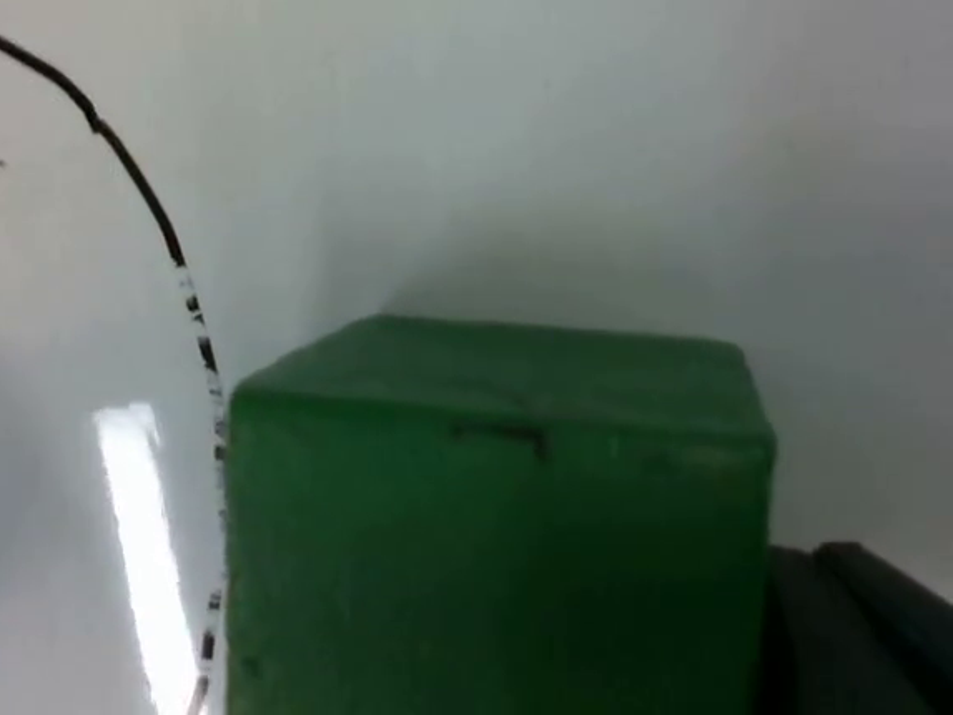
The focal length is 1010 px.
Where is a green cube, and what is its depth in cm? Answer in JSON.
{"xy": [496, 522], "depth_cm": 9.1}
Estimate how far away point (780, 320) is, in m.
0.129
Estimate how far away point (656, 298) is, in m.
0.133
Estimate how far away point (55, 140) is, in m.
0.151
